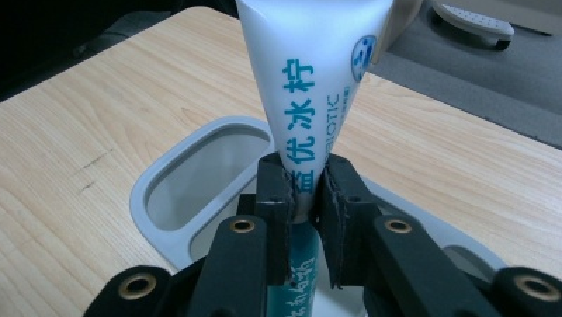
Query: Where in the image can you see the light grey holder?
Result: (160, 174)
